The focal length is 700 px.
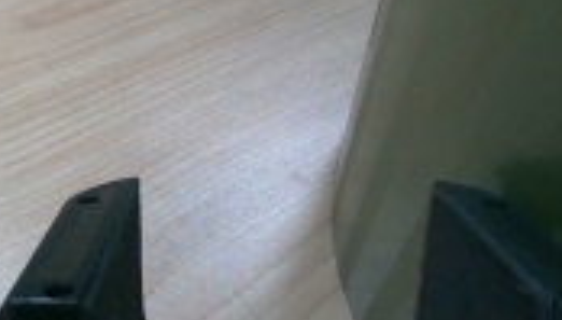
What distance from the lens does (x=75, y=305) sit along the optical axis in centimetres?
7.1

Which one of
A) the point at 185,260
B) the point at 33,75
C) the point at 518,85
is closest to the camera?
the point at 518,85

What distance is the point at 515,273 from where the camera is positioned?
81mm

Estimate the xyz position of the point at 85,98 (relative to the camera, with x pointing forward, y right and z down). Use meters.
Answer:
(0.196, -0.055, -0.017)

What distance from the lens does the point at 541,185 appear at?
96 mm

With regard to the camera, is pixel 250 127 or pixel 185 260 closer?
pixel 185 260

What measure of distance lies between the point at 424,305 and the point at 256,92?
0.367 feet

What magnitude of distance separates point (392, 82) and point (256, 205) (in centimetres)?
7.3

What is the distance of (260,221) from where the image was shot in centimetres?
18.3

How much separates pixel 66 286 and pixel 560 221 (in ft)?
0.211

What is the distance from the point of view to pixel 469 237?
9.2cm

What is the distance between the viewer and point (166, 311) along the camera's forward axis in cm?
16.5

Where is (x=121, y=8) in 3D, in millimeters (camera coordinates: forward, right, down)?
(218, -50, -47)

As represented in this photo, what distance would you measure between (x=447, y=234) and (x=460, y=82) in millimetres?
21

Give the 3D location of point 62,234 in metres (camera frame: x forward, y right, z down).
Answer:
(0.087, -0.028, 0.009)

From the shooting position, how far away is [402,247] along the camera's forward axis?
0.444ft

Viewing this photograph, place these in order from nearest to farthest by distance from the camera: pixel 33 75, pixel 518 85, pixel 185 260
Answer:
pixel 518 85, pixel 185 260, pixel 33 75

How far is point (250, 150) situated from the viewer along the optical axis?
196 mm

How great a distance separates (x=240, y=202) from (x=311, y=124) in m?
0.034

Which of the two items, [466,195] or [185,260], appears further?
[185,260]

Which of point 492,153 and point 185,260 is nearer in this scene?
point 492,153

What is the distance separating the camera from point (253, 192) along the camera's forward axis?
0.188m

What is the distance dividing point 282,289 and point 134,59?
0.083 m
